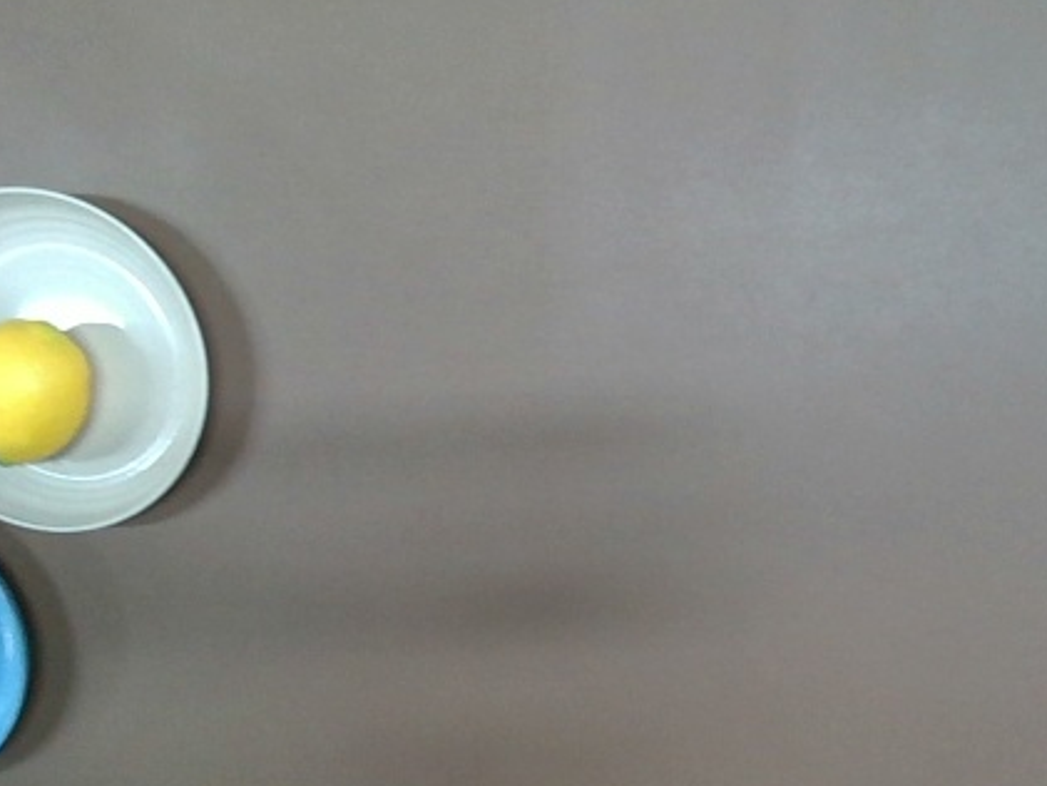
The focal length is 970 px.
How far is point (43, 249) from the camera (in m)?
0.55
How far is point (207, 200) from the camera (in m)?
0.55
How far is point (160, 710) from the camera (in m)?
0.61
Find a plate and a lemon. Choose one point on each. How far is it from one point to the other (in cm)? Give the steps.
Plate: at (3, 252), depth ≈ 55.2 cm
Lemon: at (21, 389), depth ≈ 51.8 cm
Offset across the image ≈ 9.1 cm
Depth offset = 55.2 - 51.8 = 3.4 cm
Total distance = √(offset across the image² + depth offset²) = √(9.1² + 3.4²) = 9.7 cm
